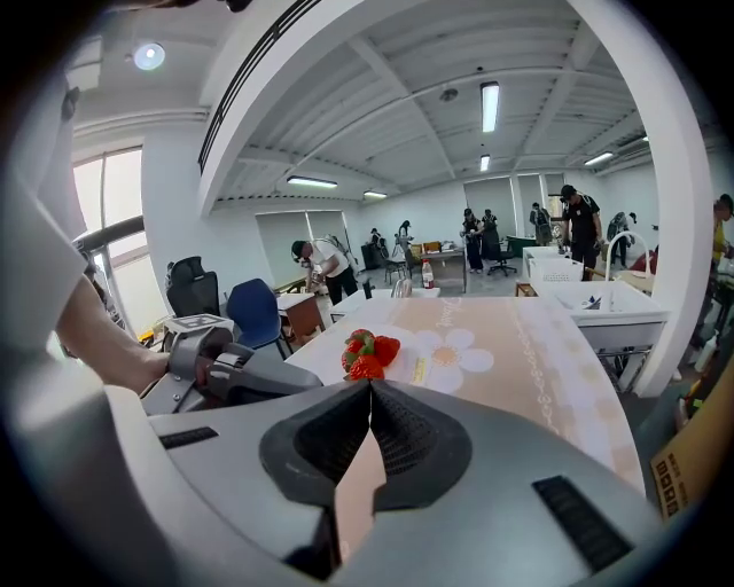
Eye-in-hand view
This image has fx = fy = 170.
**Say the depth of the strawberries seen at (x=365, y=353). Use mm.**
around 161 millimetres

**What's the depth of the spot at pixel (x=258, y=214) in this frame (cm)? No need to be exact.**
around 345 centimetres

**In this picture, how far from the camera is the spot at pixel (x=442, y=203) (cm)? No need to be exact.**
around 454 centimetres

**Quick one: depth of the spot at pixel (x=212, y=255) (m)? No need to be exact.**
around 2.78 metres

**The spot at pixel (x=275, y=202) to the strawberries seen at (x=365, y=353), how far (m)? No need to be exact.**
around 4.87 metres

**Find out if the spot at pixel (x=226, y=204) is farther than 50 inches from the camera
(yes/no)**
yes

